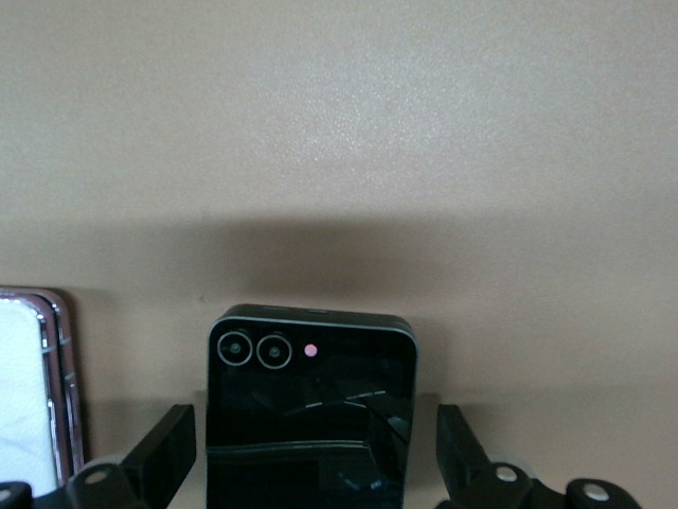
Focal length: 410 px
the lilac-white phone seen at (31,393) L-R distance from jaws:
Left by 96mm.
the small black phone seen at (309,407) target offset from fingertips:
Left by 1mm, up by 14mm and back by 25mm.
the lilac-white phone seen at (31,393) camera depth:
140mm.
